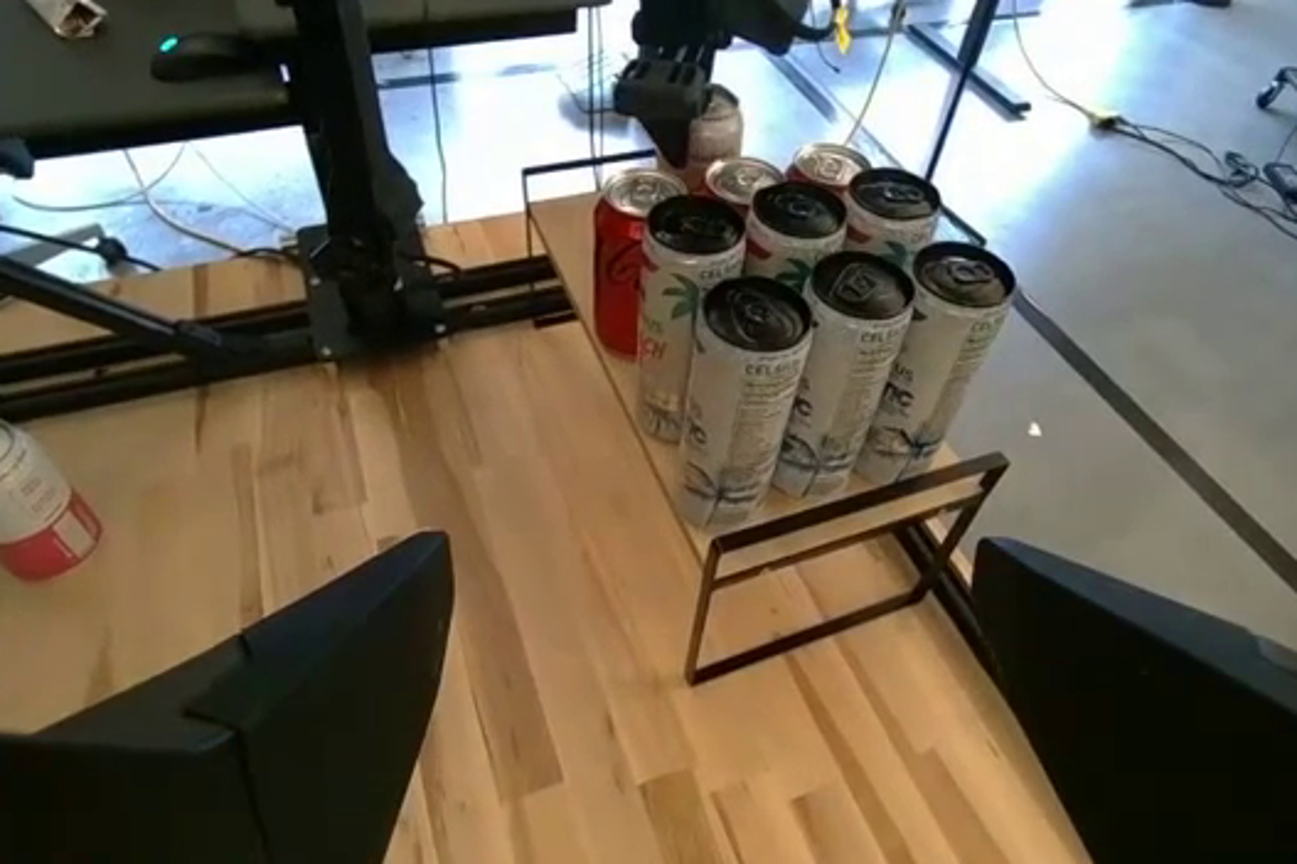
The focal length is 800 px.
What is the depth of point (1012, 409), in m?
1.982
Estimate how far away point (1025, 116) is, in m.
3.026
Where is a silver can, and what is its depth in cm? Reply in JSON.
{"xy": [695, 242], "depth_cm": 43.2}
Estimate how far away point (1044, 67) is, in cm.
330.1
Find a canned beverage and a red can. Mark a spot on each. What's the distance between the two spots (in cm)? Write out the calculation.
Canned beverage: pixel (754, 328), depth ~ 38.6 cm
Red can: pixel (638, 185), depth ~ 52.2 cm
Gap across the image ~ 12.5 cm
Depth gap = 52.2 - 38.6 = 13.6 cm
Distance = sqrt(gap across the image**2 + depth gap**2) = sqrt(12.5**2 + 13.6**2) = 18.5 cm
